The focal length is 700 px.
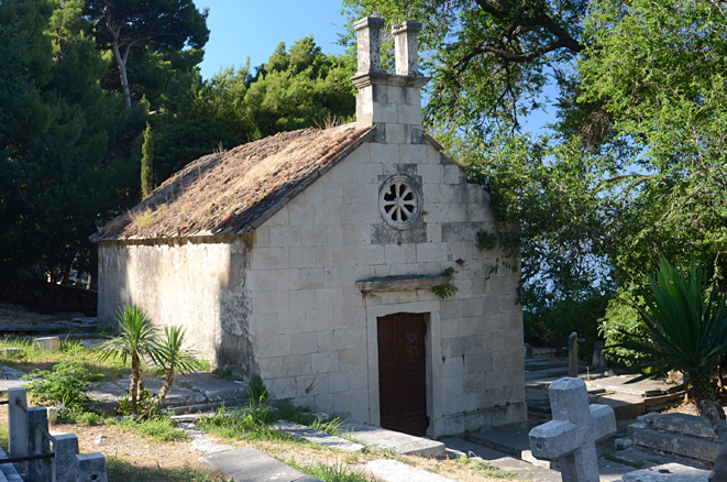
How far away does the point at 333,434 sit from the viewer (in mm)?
9851

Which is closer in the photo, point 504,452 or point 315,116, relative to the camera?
point 504,452

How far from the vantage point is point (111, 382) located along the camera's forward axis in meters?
11.4

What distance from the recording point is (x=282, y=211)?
1122 centimetres

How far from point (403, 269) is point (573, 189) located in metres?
3.45

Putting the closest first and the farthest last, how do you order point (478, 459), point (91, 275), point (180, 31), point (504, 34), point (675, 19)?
point (478, 459), point (675, 19), point (504, 34), point (91, 275), point (180, 31)

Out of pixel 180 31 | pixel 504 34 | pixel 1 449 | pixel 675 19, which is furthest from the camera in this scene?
pixel 180 31

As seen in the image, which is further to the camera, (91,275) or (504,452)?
(91,275)

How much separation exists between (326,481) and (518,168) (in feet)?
27.3

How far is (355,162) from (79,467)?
763cm

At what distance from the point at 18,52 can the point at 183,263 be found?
574 inches

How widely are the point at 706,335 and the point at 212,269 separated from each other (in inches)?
305

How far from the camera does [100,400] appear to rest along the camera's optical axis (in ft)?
32.1

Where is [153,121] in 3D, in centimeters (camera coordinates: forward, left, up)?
(2985, 907, 515)

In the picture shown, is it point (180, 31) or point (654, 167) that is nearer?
point (654, 167)

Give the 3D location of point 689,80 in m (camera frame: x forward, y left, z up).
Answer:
(12.94, -6.01, 2.96)

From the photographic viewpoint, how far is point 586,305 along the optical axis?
18998 mm

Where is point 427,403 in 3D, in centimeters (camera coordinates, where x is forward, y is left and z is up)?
(1289, -117, -297)

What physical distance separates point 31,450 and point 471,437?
827cm

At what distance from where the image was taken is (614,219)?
1269 centimetres

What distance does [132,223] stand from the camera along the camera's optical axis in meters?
16.7

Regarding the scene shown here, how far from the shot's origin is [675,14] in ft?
39.9

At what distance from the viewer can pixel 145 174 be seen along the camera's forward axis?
20318 millimetres
